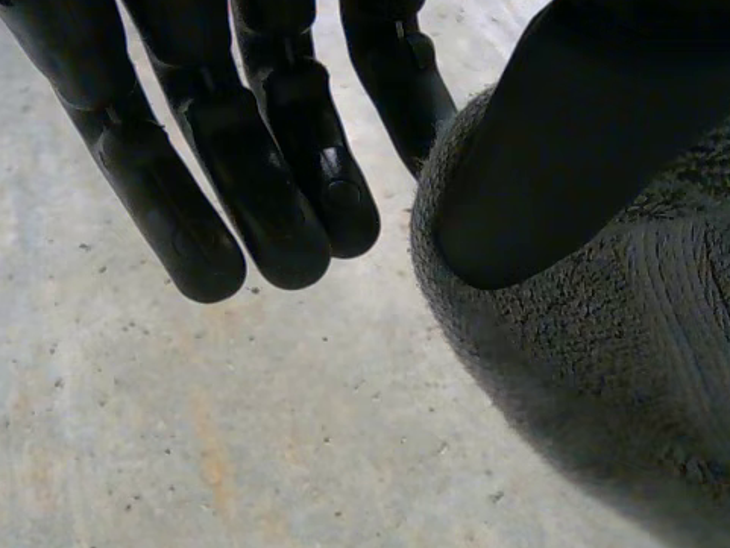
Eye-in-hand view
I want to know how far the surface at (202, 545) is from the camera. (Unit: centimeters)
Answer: 47.3 centimeters
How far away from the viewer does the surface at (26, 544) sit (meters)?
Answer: 0.480 meters
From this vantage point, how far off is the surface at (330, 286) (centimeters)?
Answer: 59.0 centimeters
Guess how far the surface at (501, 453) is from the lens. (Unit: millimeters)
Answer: 504 millimeters
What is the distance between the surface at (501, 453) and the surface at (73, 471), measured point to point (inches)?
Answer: 14.6 inches
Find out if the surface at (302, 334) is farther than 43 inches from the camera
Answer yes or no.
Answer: no
